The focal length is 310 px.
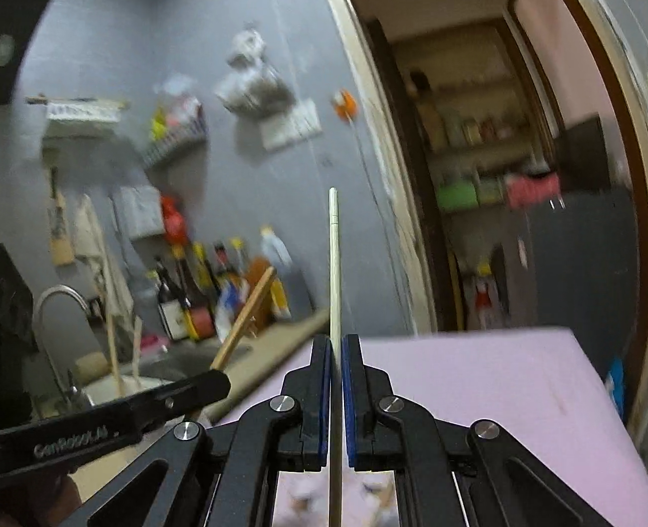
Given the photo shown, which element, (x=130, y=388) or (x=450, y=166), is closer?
(x=130, y=388)

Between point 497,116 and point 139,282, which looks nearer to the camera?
point 139,282

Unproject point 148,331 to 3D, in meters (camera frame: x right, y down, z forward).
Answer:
(-0.551, 0.212, 0.842)

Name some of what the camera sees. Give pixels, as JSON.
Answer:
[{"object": "thinner pale chopstick", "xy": [333, 270]}]

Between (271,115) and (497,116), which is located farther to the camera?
(497,116)

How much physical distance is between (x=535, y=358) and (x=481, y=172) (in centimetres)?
165.6

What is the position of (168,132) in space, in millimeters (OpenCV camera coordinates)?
(-487, -407, 811)

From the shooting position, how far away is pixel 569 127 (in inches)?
36.43

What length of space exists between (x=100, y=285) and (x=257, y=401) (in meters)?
0.605

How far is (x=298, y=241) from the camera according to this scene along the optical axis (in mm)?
822

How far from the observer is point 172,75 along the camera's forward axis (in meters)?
0.914

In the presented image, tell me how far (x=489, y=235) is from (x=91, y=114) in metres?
2.069

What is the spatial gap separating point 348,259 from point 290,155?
315 mm

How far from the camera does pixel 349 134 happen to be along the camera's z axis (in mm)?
704

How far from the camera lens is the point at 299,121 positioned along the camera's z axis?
74.1 cm

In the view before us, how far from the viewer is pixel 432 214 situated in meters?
1.469

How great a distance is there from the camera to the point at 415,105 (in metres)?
1.739

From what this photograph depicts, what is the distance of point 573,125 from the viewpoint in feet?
2.884
